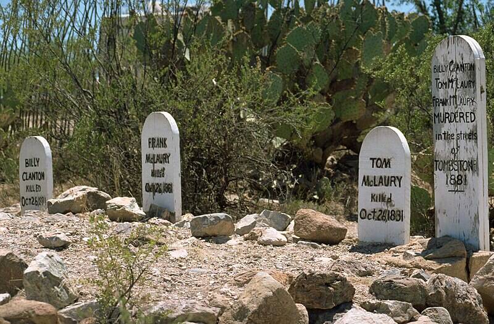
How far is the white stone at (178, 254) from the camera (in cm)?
618.8
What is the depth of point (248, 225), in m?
7.26
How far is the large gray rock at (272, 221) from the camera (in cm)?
785.5
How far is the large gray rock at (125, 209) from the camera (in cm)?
771.9
